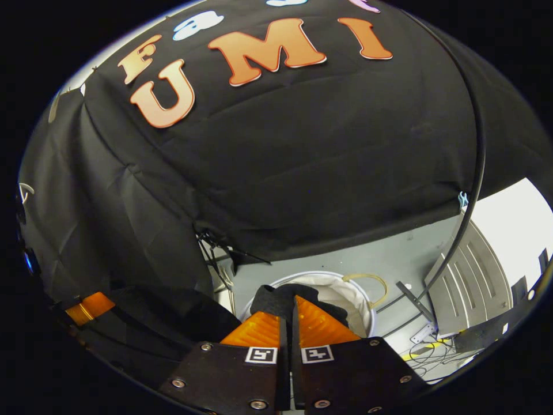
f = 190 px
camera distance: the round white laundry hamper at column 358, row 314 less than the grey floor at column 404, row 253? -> yes
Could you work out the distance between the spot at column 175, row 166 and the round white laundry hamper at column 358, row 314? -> approximately 1.017 metres
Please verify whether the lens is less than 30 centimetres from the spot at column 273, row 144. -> no
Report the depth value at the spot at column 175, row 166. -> approximately 0.794 metres
